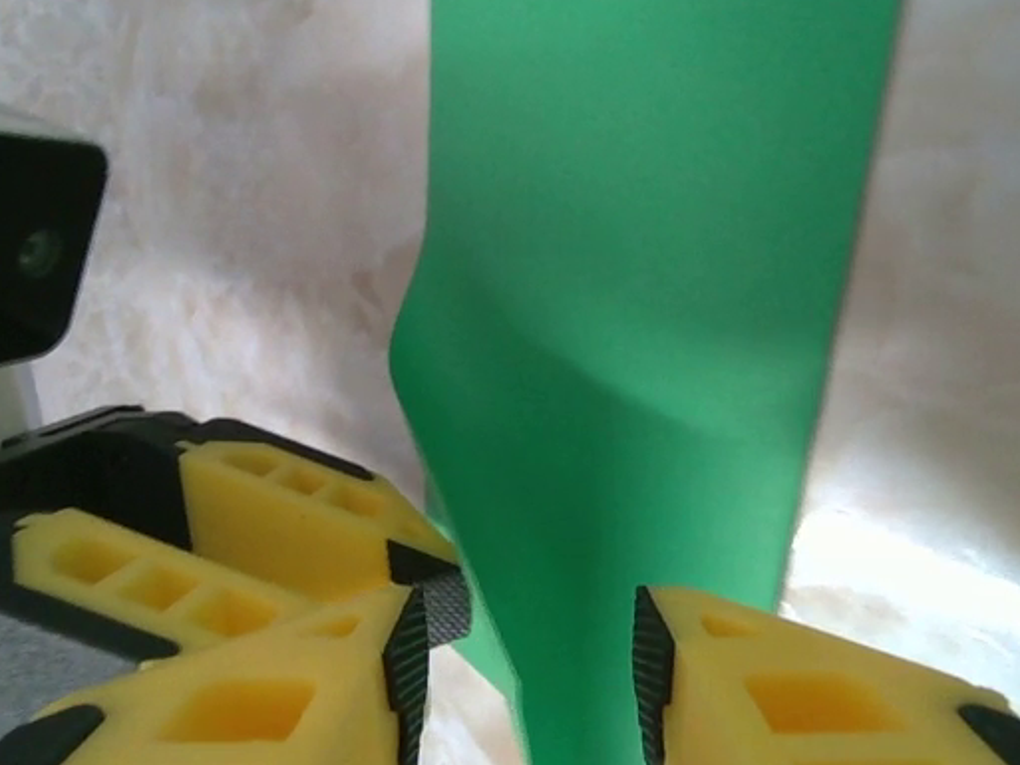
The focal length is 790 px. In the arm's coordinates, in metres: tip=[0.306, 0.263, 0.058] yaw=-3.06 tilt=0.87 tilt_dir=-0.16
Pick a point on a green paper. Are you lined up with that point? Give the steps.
Green paper: pixel (667, 20)
Spot straight below the gripper: (753, 499)
Error right in the image ~ -0.020 m
Error up in the image ~ 0.073 m
Image right, in the arm's axes = (cos(yaw), sin(yaw)) = (cos(-3.06), sin(-3.06)) = (-0.997, -0.082)
Image up, in the arm's axes = (-sin(yaw), cos(yaw)) = (0.082, -0.997)
Move = error right * image right + error up * image up = -0.020 * (-0.997, -0.082) + 0.073 * (0.082, -0.997) = (0.026, -0.071) m
New position = tip + move = (0.306, 0.263) + (0.026, -0.071) = (0.332, 0.192) m
Length of the move = sqrt(0.026**2 + (-0.071)**2) = 0.076 m
Lined up (within 0.02 m)? 0.076 >= 0.02, so no
